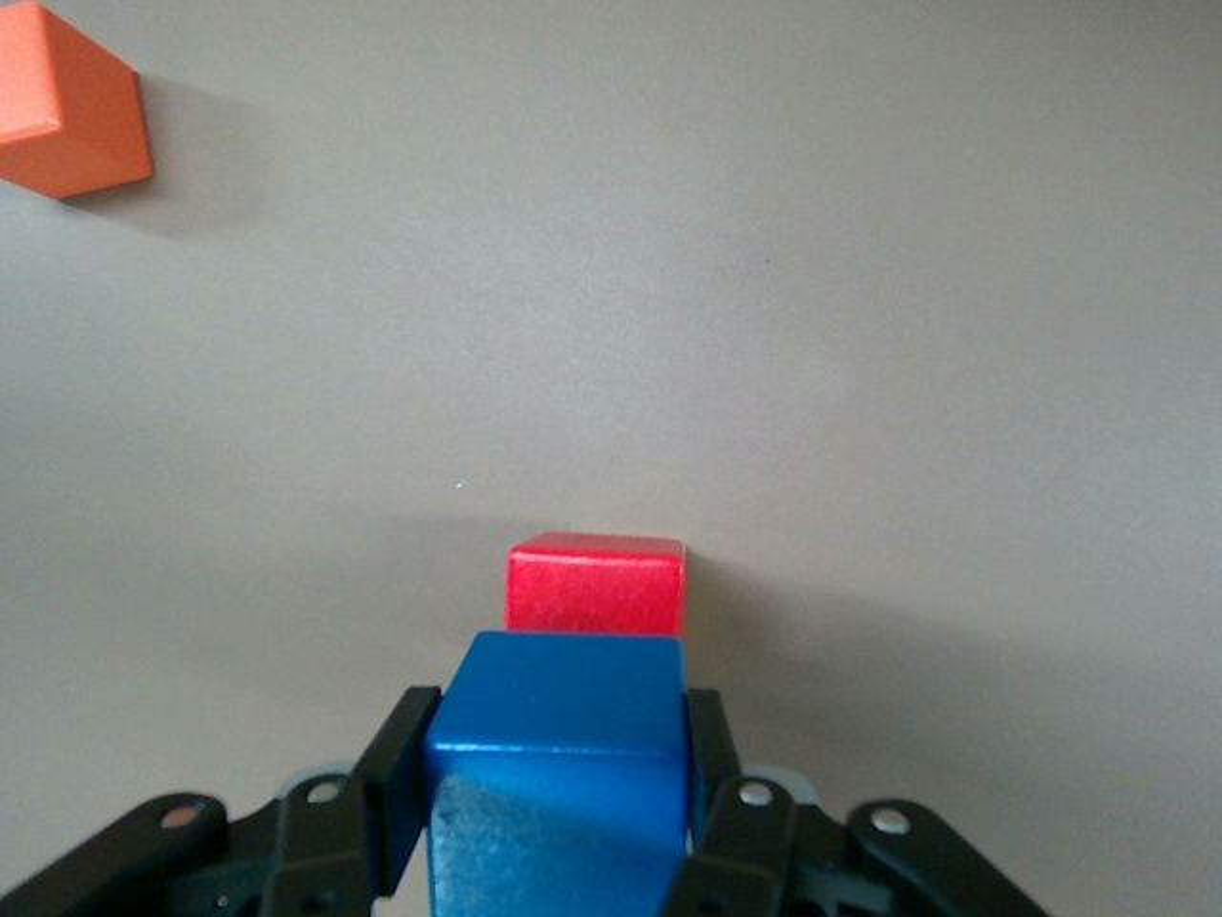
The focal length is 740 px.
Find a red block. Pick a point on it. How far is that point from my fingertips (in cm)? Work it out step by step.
Where the fingertips would meet: at (567, 730), depth ≈ 16.4 cm
Red block: at (598, 583), depth ≈ 20.0 cm
Forward = object depth − fingertip depth = 20.0 − 16.4 = 3.6 cm
Right of the fingertips ≈ 0.6 cm
Down from the fingertips ≈ -2.7 cm
Distance = √(forward² + right² + down²) = √(3.6² + 0.6² + (-2.7)²) = 4.5 cm
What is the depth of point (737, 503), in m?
0.292
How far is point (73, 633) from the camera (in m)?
0.318
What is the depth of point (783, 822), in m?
0.109
